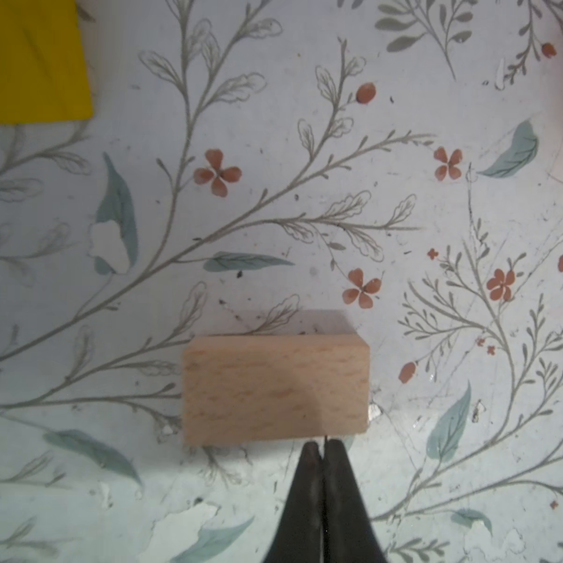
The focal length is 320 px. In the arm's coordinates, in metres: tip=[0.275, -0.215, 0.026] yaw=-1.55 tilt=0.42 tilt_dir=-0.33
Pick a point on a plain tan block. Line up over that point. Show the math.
Plain tan block: pixel (266, 388)
Spot straight below the gripper: (318, 440)
Error right in the image ≈ -0.017 m
Error up in the image ≈ 0.018 m
Image right, in the arm's axes = (cos(yaw), sin(yaw)) = (cos(-1.55), sin(-1.55)) = (0.021, -1.000)
Image up, in the arm's axes = (-sin(yaw), cos(yaw)) = (1.000, 0.021)
Move = error right × image right + error up × image up = -0.017 × (0.021, -1.000) + 0.018 × (1.000, 0.021) = (0.018, 0.017) m
New position = tip + move = (0.275, -0.215) + (0.018, 0.017) = (0.293, -0.198) m
Length of the move = √(0.018² + 0.017²) = 0.025 m
Already lined up (within 0.02 m)? 0.025 ≥ 0.02, so no
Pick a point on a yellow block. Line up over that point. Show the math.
Yellow block: pixel (10, 48)
Spot straight below the gripper: (318, 440)
Error right in the image ≈ -0.080 m
Error up in the image ≈ 0.109 m
Image right, in the arm's axes = (cos(yaw), sin(yaw)) = (cos(-1.55), sin(-1.55)) = (0.021, -1.000)
Image up, in the arm's axes = (-sin(yaw), cos(yaw)) = (1.000, 0.021)
Move = error right × image right + error up × image up = -0.080 × (0.021, -1.000) + 0.109 × (1.000, 0.021) = (0.107, 0.082) m
New position = tip + move = (0.275, -0.215) + (0.107, 0.082) = (0.382, -0.133) m
Length of the move = √(0.107² + 0.082²) = 0.135 m
Already lined up (within 0.02 m)? 0.135 ≥ 0.02, so no
